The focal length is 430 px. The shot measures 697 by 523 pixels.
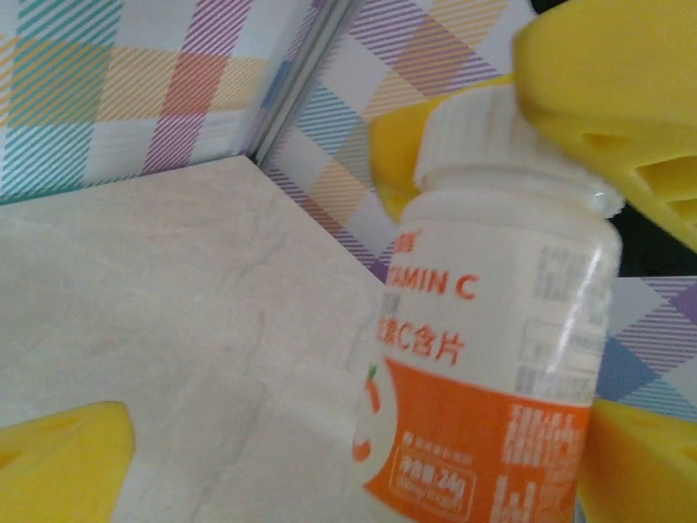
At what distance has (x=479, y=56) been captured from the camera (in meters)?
0.599

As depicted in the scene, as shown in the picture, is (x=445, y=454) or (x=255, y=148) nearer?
(x=445, y=454)

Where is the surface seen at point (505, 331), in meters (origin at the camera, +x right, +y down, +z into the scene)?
(0.027, 0.011, 0.069)

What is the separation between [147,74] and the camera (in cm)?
47.0

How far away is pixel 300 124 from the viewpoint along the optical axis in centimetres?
75.4

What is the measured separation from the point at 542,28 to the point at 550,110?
0.012 metres

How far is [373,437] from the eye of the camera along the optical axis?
0.263ft

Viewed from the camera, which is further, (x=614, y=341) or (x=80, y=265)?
(x=614, y=341)

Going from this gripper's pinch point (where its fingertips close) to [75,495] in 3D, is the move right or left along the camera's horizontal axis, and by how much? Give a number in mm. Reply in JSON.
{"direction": "left", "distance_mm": 47}

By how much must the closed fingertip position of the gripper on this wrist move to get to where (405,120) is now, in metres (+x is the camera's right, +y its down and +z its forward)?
(0.014, -0.068, 0.007)

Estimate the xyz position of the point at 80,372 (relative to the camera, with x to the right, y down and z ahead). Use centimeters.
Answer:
(-21.9, 9.1, 35.4)

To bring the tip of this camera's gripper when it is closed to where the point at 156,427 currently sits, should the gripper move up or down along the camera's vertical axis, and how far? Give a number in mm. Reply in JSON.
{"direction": "down", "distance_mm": 104}

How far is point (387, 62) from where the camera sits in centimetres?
65.5

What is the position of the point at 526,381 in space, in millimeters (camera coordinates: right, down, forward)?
(30, 19, 69)

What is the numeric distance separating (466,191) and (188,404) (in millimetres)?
378

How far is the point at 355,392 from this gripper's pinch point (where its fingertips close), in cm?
43.3

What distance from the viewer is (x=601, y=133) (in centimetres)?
6.1

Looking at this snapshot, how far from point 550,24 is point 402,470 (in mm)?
74

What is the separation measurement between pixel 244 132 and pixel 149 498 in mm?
568

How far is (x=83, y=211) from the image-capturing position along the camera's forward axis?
46.8 cm

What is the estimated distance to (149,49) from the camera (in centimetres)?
44.9

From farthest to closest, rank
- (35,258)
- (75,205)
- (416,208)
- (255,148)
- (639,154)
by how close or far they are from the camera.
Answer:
(255,148), (75,205), (35,258), (416,208), (639,154)

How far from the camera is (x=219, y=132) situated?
2.171 feet

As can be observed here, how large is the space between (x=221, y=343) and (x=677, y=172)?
43.7 cm

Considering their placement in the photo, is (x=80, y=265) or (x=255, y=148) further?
(x=255, y=148)

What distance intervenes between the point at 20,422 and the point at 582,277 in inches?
15.00

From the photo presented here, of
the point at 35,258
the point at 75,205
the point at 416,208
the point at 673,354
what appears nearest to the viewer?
the point at 416,208
